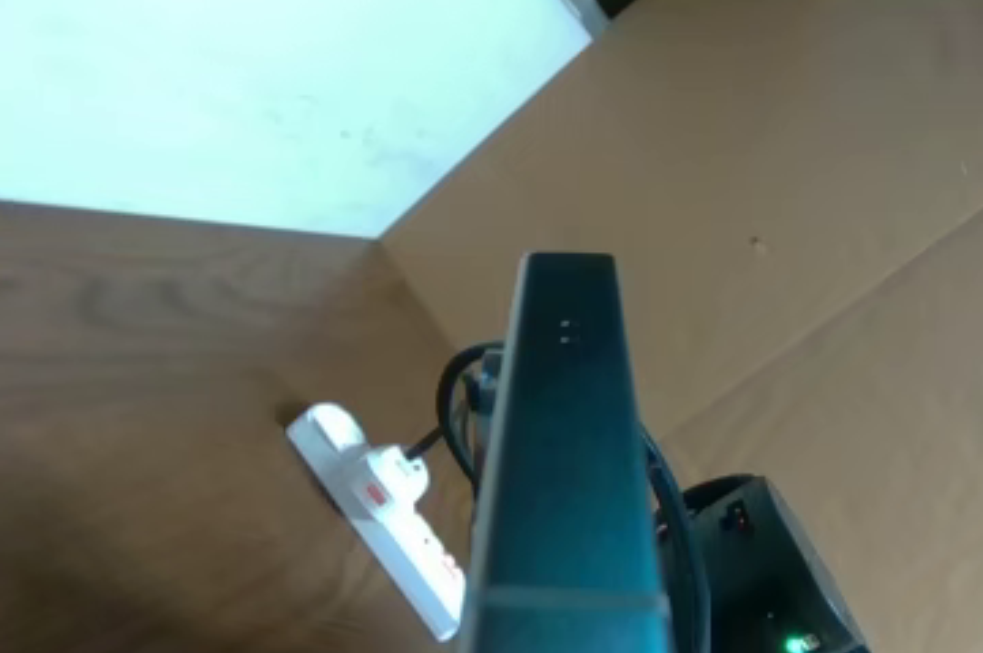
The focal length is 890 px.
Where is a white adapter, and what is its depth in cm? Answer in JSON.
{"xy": [368, 477], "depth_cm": 66.0}
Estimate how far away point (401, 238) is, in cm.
109.0
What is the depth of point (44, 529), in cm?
44.8
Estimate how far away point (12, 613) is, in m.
0.41
